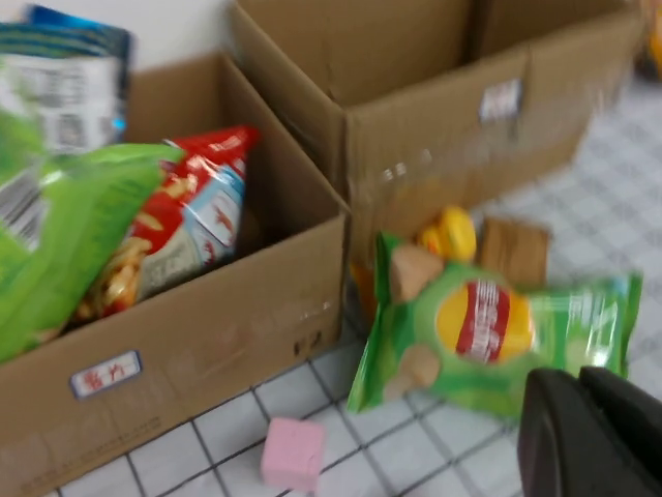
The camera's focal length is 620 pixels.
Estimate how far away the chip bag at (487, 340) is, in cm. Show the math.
Real span: about 17.2 cm
Endpoints: (375, 323), (625, 363)
Span in the image = sqrt((625 - 375)^2 + (363 - 323)^2) = 253 px
Depth = focal length * real span / span in the image = 620 * 17.2 / 253 = 42.2 cm
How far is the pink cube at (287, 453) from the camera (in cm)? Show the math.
Real span: about 3.8 cm
Endpoints: (264, 450), (322, 458)
Span in the image = sqrt((322 - 264)^2 + (458 - 450)^2) = 59 px
Depth = focal length * real span / span in the image = 620 * 3.8 / 59 = 39.9 cm
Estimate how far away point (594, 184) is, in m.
0.609
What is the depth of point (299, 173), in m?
0.432
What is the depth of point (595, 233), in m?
0.568
